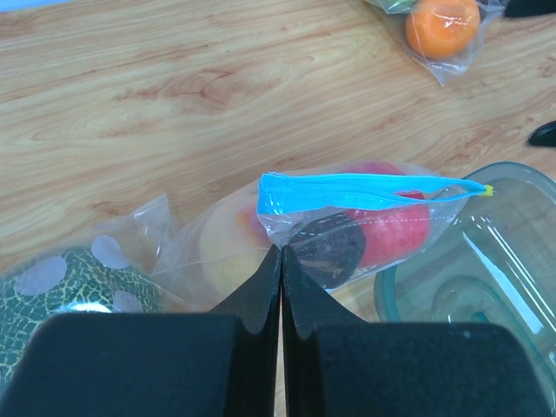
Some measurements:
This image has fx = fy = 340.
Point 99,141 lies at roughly 32.8 cm from the camera.
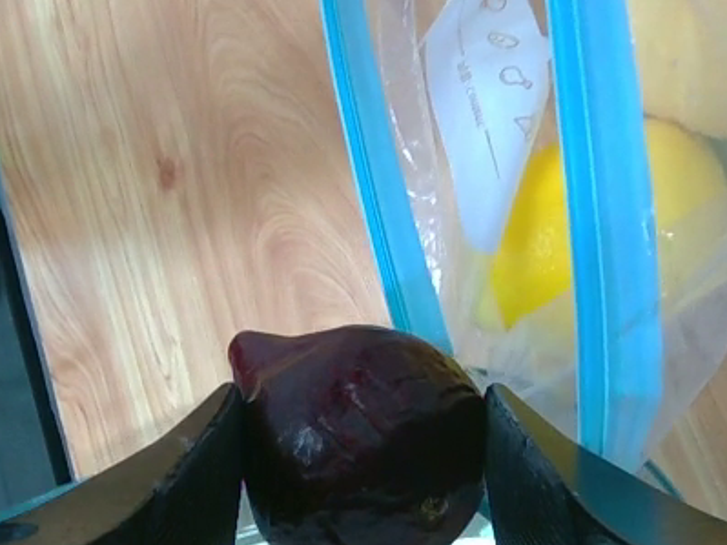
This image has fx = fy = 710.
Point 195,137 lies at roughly 34.7 cm from the camera.
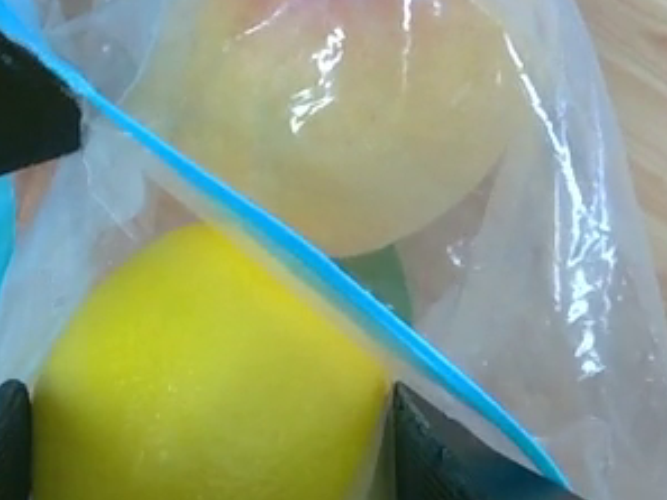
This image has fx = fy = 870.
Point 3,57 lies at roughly 14.3 cm from the camera.
